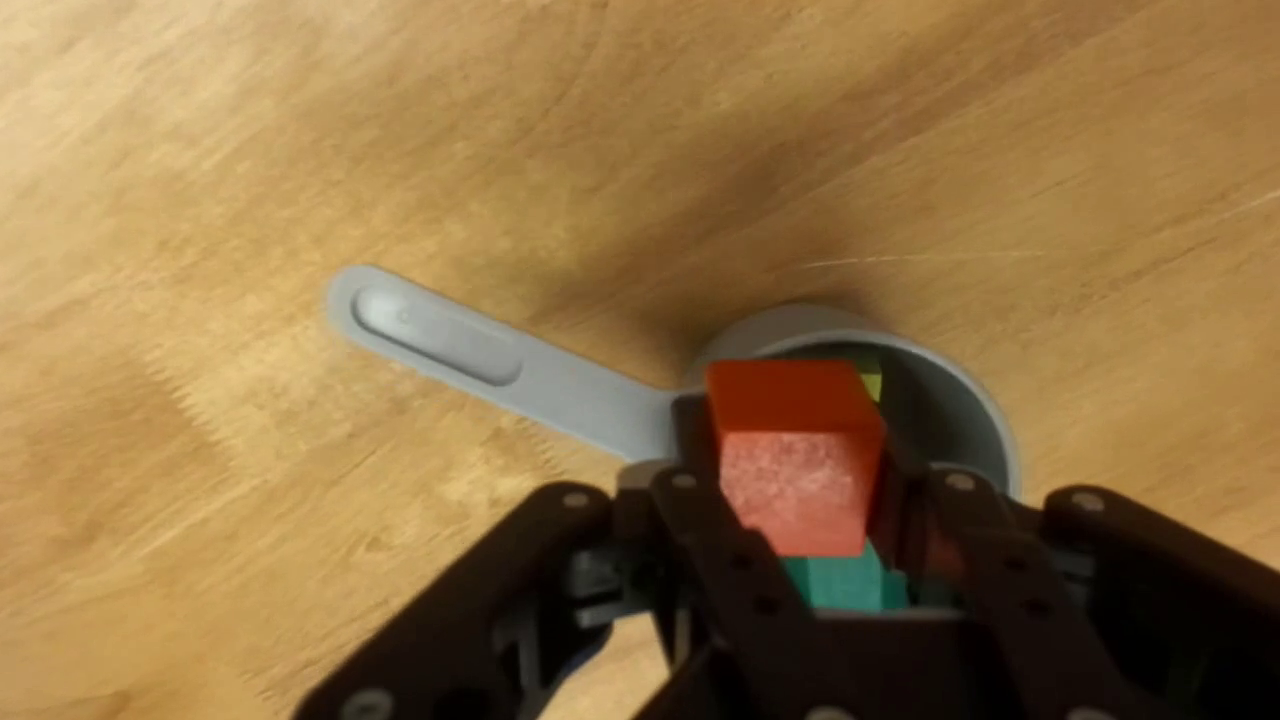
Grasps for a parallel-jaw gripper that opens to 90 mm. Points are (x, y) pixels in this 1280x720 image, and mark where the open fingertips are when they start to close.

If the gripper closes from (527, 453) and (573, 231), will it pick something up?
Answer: Yes

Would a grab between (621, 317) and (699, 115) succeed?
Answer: No

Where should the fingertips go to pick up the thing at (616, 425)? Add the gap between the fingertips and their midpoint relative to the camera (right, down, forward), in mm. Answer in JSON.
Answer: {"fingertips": [[320, 291], [664, 368]], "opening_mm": 90, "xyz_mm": [-37, -8, 192]}

